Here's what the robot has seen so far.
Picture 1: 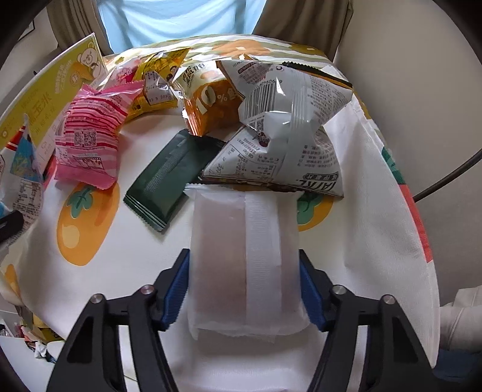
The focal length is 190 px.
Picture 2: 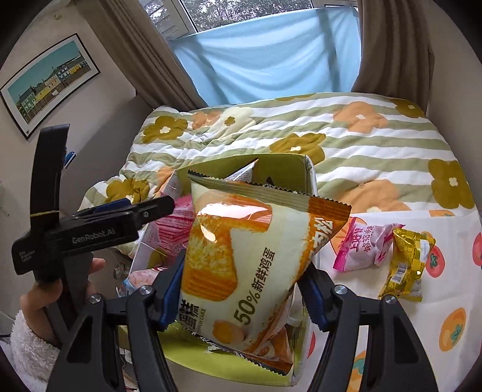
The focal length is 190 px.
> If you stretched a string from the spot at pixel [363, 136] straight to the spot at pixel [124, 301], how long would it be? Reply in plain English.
Straight-line distance, the spot at pixel [363, 136] to the spot at pixel [124, 301]: 83 cm.
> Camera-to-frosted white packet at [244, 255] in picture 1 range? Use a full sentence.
In camera coordinates, the frosted white packet at [244, 255] in picture 1 has a depth of 10 cm.
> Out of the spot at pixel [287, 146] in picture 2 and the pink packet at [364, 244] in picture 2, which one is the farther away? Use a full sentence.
Depth comparison of the spot at pixel [287, 146] in picture 2 and the pink packet at [364, 244] in picture 2: the farther is the spot at pixel [287, 146] in picture 2.
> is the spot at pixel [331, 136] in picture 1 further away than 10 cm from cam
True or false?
True
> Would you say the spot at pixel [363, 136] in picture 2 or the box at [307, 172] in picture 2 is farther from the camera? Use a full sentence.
Given the spot at pixel [363, 136] in picture 2 and the box at [307, 172] in picture 2, the farther one from the lens is the spot at pixel [363, 136] in picture 2.
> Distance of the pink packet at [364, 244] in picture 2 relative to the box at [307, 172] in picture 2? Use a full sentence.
Taking depth into account, the box at [307, 172] in picture 2 and the pink packet at [364, 244] in picture 2 are 13 cm apart.
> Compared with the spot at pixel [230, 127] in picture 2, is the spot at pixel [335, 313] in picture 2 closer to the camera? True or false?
True
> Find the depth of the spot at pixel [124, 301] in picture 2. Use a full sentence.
Seen from the camera, the spot at pixel [124, 301] in picture 2 lies at a depth of 7 cm.
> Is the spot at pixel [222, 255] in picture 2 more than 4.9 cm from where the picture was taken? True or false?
True
